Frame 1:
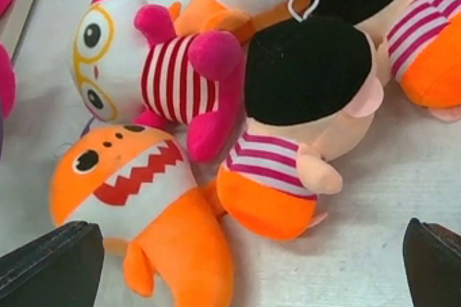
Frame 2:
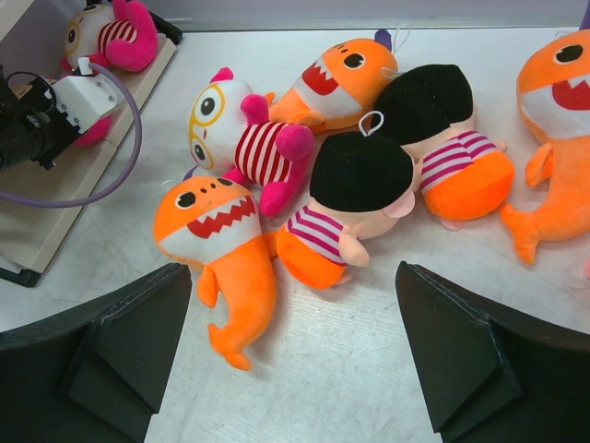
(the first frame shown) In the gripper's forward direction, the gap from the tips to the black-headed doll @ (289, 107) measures 18.6 centimeters.
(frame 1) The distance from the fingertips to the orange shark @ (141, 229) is 28.3 centimeters.
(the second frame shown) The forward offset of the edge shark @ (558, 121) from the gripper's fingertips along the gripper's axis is 20.9 centimeters.
